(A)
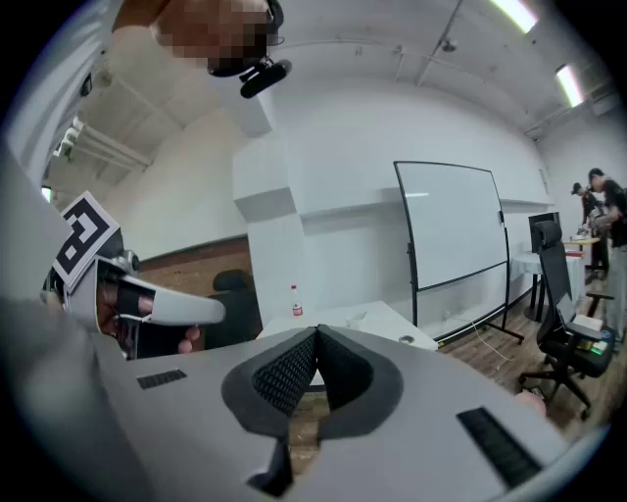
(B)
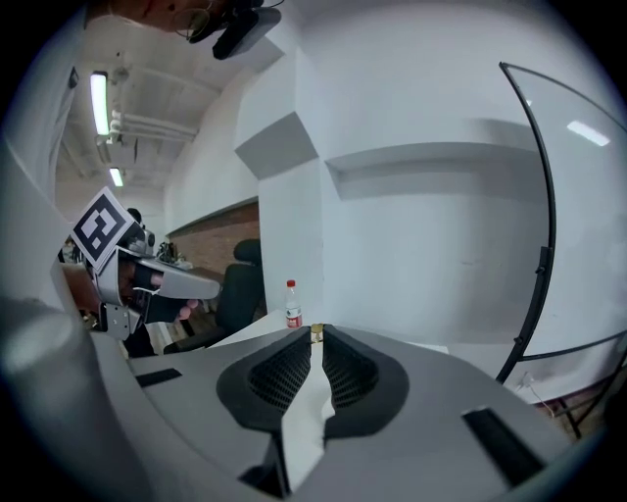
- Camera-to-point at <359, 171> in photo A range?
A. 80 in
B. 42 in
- B
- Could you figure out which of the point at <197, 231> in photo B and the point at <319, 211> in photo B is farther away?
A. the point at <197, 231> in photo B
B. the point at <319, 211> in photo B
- A
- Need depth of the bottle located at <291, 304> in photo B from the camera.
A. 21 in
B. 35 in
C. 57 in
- A
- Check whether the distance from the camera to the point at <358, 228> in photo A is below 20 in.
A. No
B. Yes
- A
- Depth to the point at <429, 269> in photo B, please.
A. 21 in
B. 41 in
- A
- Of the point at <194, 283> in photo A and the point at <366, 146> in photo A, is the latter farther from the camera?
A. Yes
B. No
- B
